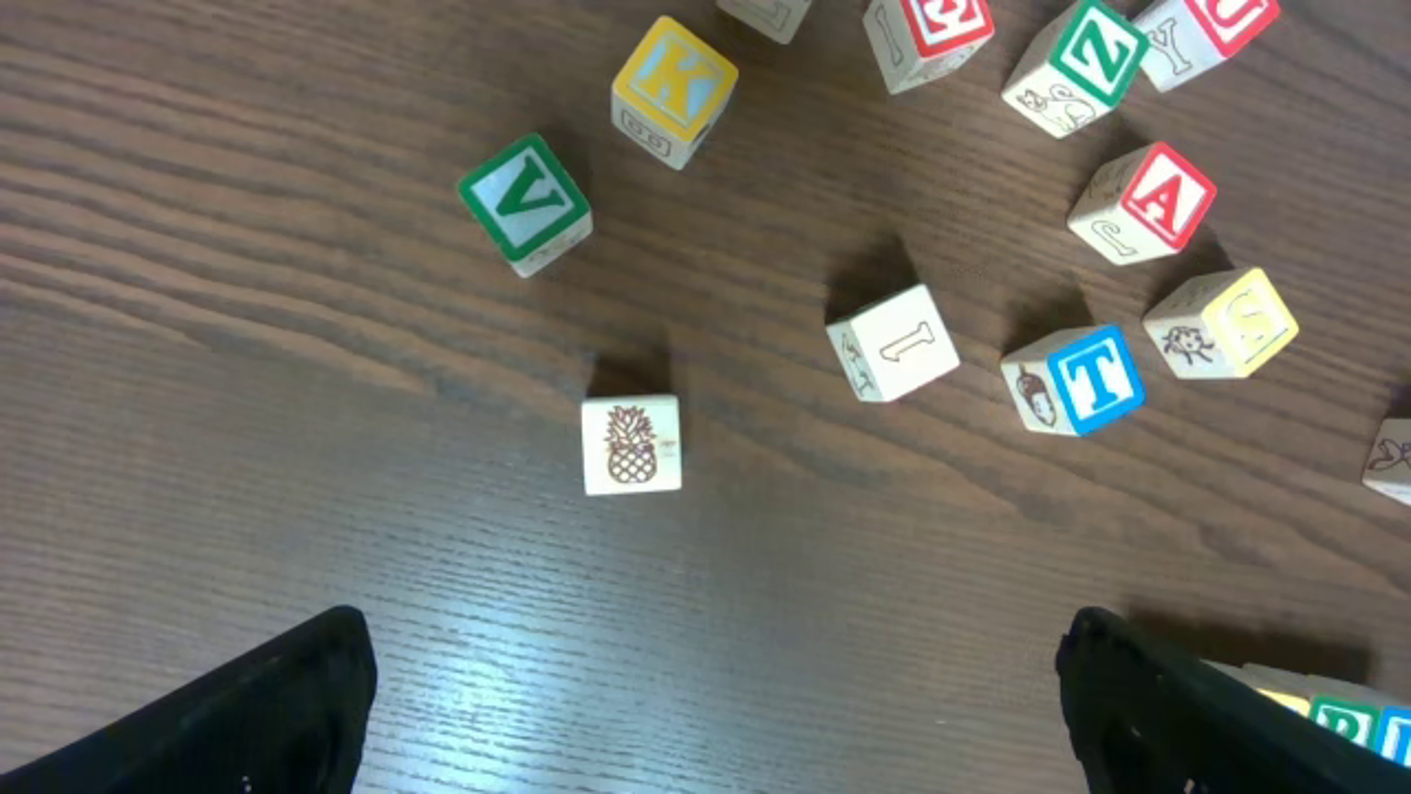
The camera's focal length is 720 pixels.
Operator: If the blue-lettered cube at (1070, 376) were nudged slightly to the left from the camera's view, would the blue-lettered cube at (1070, 376) and the pineapple-faced cube at (629, 422) end up further apart or closer together?
Robot: Closer together.
Operator: If you swept your eyes up from the bottom edge of the picture, which of the blue-lettered cube at (1070, 376) or the yellow-faced cube at (673, 87) would you come to first?
Robot: The blue-lettered cube.
Operator: After rotating the image 180 degrees, is the blue-lettered cube at (1070, 376) on the right or left of the pineapple-faced cube at (629, 422)?
Robot: Left.
Operator: Counting pixel rows from the top of the image, which of the yellow-faced cube at (673, 87) or the pineapple-faced cube at (629, 422) has the lower row index?
Robot: The yellow-faced cube.
